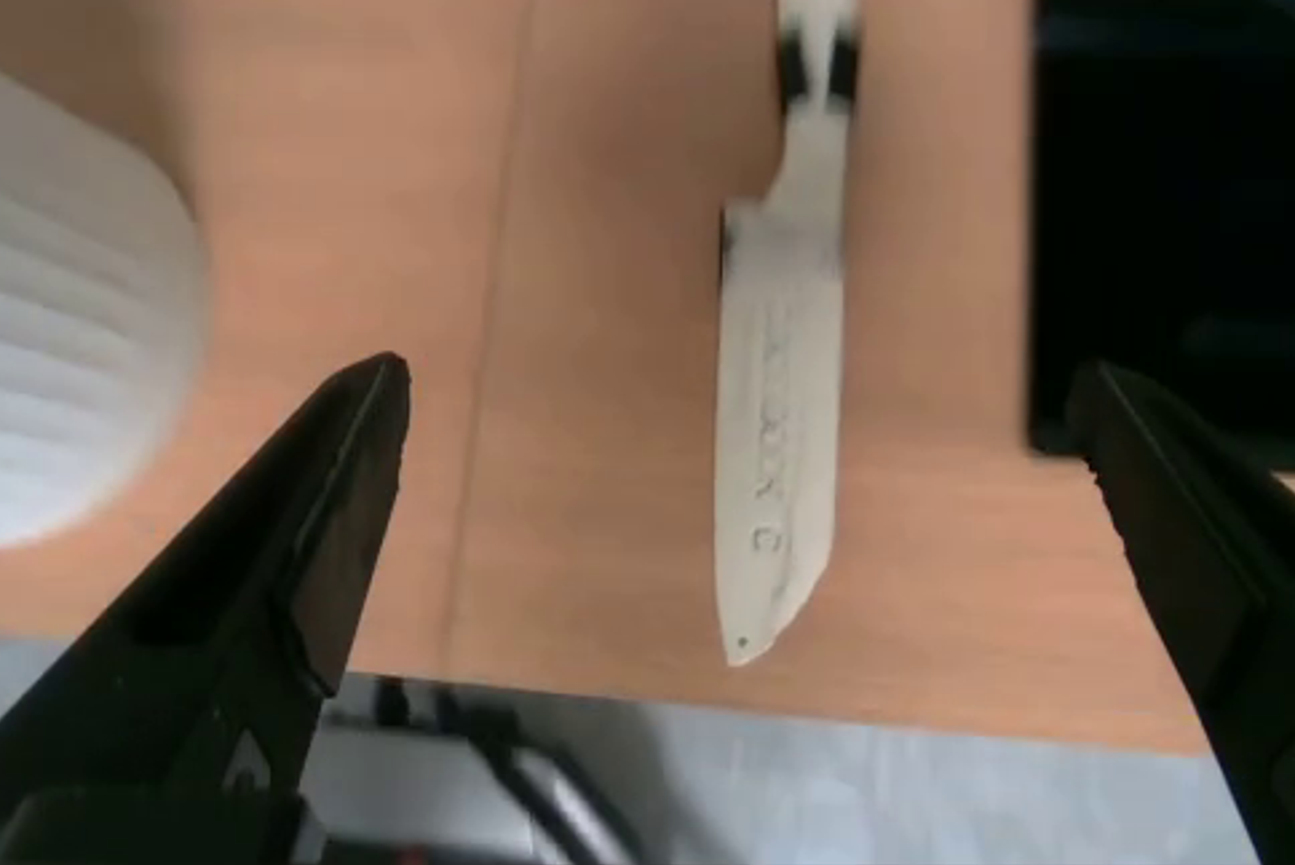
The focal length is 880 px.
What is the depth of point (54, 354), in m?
0.28
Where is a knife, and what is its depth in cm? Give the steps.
Location: (782, 269)
Opposite edges: (719, 290), (842, 297)
Size in the image = √((842 − 719)² + (297 − 290)²) = 123 px
Physical size ≈ 4.5 cm
Depth = focal length × physical size ÷ size in the image = 880 × 4.5 ÷ 123 = 32.2 cm
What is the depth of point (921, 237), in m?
0.33
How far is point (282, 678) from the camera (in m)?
0.09
